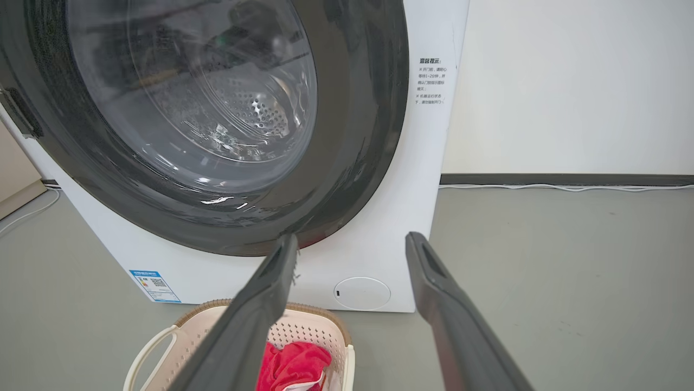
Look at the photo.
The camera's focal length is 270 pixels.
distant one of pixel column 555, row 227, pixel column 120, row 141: pixel column 555, row 227
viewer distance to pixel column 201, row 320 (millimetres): 449
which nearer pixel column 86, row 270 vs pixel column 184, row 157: pixel column 184, row 157
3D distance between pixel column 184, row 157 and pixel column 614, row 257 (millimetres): 873
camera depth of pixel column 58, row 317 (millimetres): 557
